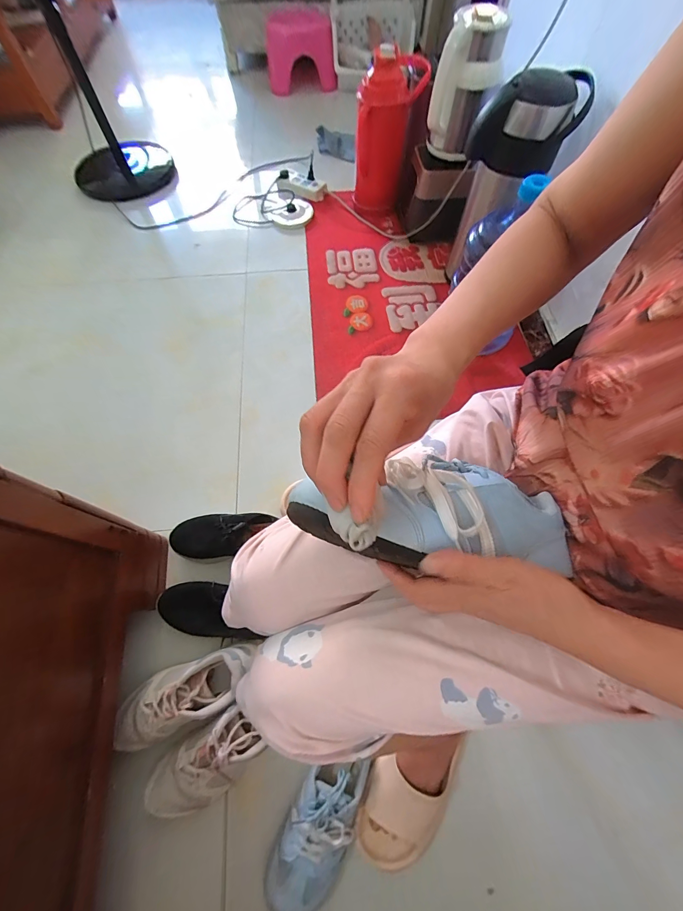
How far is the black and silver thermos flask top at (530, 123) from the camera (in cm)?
73.1
